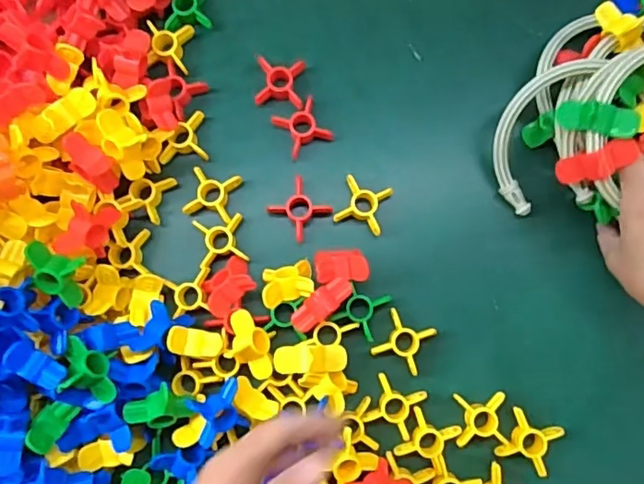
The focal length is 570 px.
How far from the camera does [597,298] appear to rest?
47.8 cm

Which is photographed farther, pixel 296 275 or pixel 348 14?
pixel 348 14

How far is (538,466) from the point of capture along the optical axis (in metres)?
0.45

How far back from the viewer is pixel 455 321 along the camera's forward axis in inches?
19.12

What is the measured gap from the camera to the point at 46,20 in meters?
0.48

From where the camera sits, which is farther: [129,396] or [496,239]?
[496,239]

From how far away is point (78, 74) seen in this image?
48.4cm

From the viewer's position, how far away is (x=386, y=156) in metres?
0.50

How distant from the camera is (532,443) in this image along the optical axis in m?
0.46

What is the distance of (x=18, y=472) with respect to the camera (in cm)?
40.7

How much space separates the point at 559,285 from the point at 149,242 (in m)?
0.35

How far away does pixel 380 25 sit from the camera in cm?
51.1

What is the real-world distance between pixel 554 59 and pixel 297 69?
8.68 inches

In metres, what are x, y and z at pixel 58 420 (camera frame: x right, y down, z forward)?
(-0.198, 0.134, 0.425)

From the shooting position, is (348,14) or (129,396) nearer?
(129,396)

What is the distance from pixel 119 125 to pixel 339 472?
1.040ft

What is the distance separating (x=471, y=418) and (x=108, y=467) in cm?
29.1

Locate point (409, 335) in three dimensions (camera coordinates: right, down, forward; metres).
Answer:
(0.072, 0.077, 0.465)

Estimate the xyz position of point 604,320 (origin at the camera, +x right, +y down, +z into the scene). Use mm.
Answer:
(238, 66, 476)

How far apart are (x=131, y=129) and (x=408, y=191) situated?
236mm

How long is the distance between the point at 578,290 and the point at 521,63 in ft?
0.68
